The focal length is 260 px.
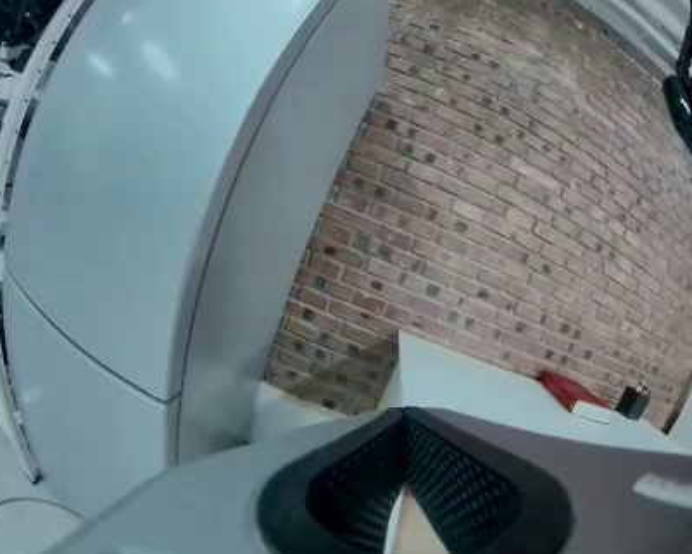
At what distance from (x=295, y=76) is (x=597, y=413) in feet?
3.57

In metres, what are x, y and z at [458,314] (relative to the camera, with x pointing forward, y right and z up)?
(0.823, 0.380, -0.132)

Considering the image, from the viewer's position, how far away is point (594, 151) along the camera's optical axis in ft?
2.20

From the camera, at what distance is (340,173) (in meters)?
0.84

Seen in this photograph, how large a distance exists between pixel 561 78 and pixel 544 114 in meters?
0.23

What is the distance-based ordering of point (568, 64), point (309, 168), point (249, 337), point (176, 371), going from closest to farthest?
point (176, 371) → point (309, 168) → point (249, 337) → point (568, 64)

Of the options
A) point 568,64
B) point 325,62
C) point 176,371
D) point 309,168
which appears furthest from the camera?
point 568,64

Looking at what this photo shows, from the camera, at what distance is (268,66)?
240mm

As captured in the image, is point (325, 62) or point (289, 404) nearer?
point (325, 62)

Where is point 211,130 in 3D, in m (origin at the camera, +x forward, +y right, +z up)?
(0.252, -0.149, 0.155)

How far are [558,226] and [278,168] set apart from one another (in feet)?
3.05

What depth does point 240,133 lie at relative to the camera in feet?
0.86

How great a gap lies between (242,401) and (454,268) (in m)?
0.78

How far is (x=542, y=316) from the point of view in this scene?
2.533ft

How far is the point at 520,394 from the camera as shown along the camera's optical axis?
0.61 metres

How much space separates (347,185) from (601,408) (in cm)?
109.4

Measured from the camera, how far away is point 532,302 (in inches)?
30.52

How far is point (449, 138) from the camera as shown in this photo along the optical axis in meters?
0.77

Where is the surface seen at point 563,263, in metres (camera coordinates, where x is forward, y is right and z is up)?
(0.742, 0.785, 0.053)

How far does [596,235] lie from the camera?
0.70 m

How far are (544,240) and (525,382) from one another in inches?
20.35

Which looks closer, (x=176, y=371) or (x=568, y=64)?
(x=176, y=371)

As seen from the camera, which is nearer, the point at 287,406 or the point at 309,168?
the point at 309,168
